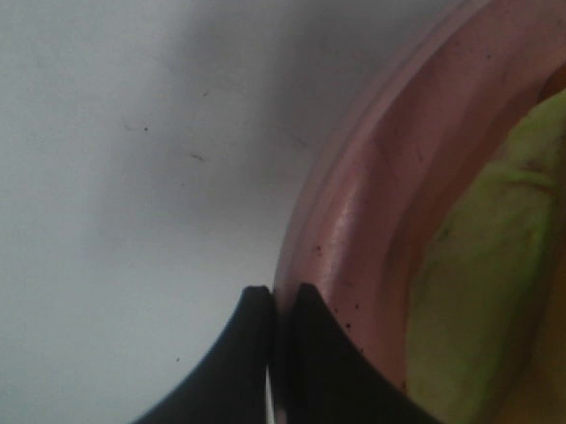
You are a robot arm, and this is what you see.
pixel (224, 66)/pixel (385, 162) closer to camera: Pixel (385, 162).
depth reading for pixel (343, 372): 8.0 centimeters.
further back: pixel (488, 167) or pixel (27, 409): Pixel (27, 409).
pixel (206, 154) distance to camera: 19.8 centimeters.
